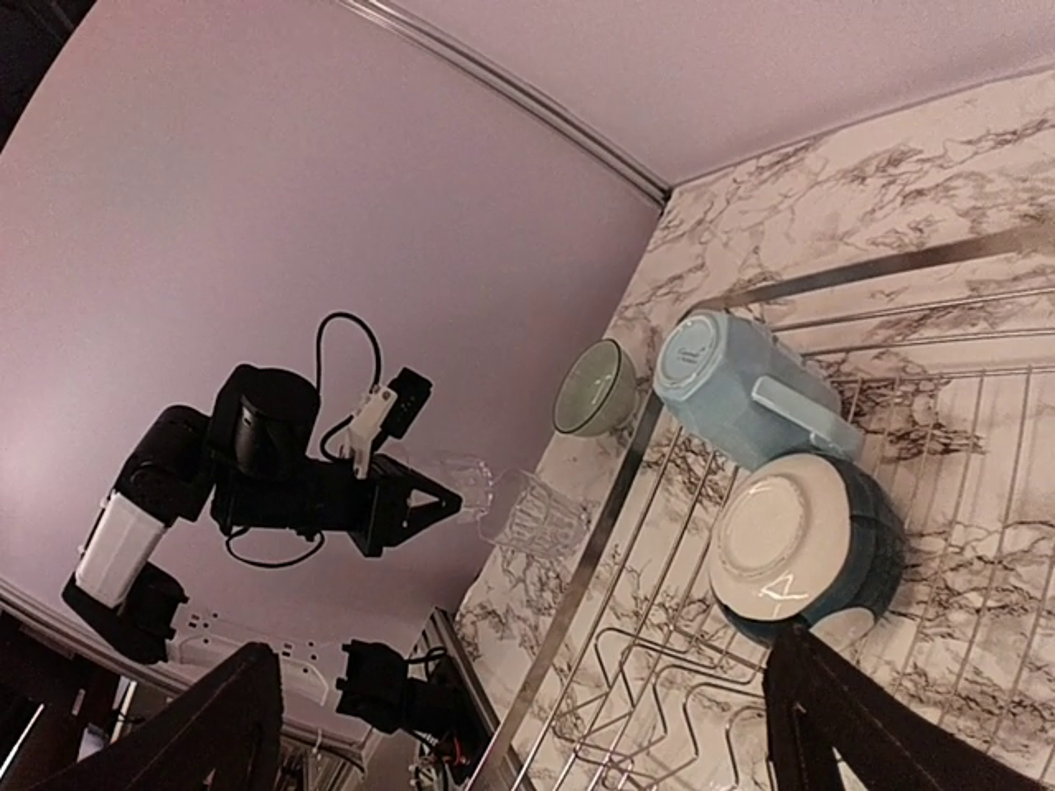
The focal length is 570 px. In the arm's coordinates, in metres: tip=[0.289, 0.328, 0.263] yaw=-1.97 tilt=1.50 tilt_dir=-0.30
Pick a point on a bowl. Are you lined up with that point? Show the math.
Bowl: at (808, 551)
Going straight down, the gripper lands at: (955, 755)
Gap right in the image ≈ 0.000 m
Gap up in the image ≈ 0.104 m
Image right, in the arm's axes = (cos(yaw), sin(yaw)) = (cos(-1.97), sin(-1.97)) = (-0.389, -0.921)
Image up, in the arm's axes = (-sin(yaw), cos(yaw)) = (0.921, -0.389)
Move = gap right * image right + gap up * image up = 0.000 * (-0.389, -0.921) + 0.104 * (0.921, -0.389) = (0.096, -0.040) m
Goal = tip + move = (0.289, 0.328) + (0.096, -0.040) = (0.385, 0.288) m
Length of the move = sqrt(0.096^2 + (-0.040)^2) = 0.104 m
Lined up (within 0.02 m)? 0.104 >= 0.02, so no
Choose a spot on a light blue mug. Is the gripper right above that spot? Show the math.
Light blue mug: at (734, 386)
Going straight down, the gripper lands at: (955, 755)
Gap right in the image ≈ 0.017 m (as if seen from straight overhead; perspective puts the point's pixel left of the landing spot)
Gap up in the image ≈ 0.194 m
Image right, in the arm's axes = (cos(yaw), sin(yaw)) = (cos(-1.97), sin(-1.97)) = (-0.389, -0.921)
Image up, in the arm's axes = (-sin(yaw), cos(yaw)) = (0.921, -0.389)
Move = gap right * image right + gap up * image up = 0.017 * (-0.389, -0.921) + 0.194 * (0.921, -0.389) = (0.172, -0.091) m
Goal = tip + move = (0.289, 0.328) + (0.172, -0.091) = (0.461, 0.237) m
Length of the move = sqrt(0.172^2 + (-0.091)^2) = 0.195 m
Lined up (within 0.02 m)? 0.195 >= 0.02, so no
